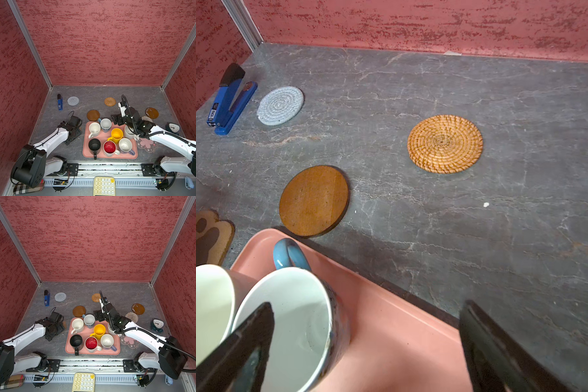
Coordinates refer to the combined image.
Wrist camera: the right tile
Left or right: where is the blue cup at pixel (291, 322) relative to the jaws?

My answer: left.

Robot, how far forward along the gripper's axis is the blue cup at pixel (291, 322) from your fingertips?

The blue cup at pixel (291, 322) is 9.2 cm ahead.

